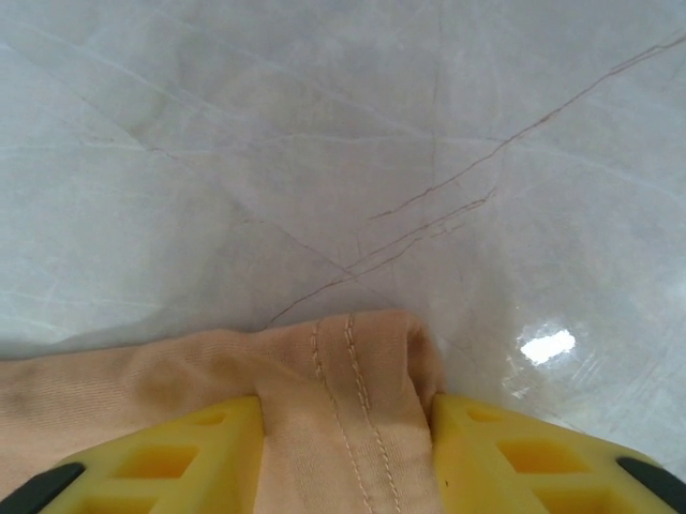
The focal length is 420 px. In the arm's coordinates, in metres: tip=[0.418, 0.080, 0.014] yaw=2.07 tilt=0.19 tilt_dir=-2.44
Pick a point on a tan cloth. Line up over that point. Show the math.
Tan cloth: at (346, 384)
Spot straight below the gripper: (344, 417)
Offset right in the picture ≈ 0.001 m
Offset up in the picture ≈ 0.012 m
Picture right, in the arm's axes = (cos(yaw), sin(yaw)) = (cos(2.07), sin(2.07)) = (-0.479, 0.878)
Picture up, in the arm's axes = (-sin(yaw), cos(yaw)) = (-0.878, -0.479)
Move = offset right * picture right + offset up * picture up = 0.001 * (-0.479, 0.878) + 0.012 * (-0.878, -0.479) = (-0.011, -0.005) m
Goal = tip + move = (0.418, 0.080) + (-0.011, -0.005) = (0.407, 0.075) m
Length of the move = sqrt((-0.011)^2 + (-0.005)^2) = 0.012 m
Lined up before moving (within 0.02 m)? 0.012 < 0.02, so yes
